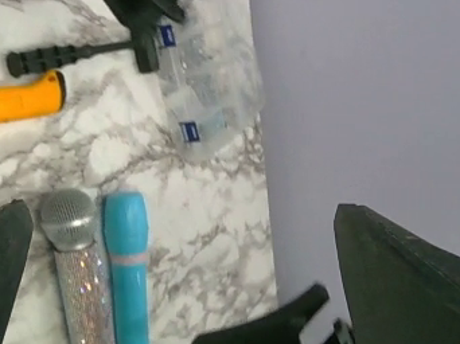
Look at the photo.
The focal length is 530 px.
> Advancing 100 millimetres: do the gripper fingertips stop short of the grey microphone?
Yep.
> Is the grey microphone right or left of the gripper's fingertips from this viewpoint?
Left.
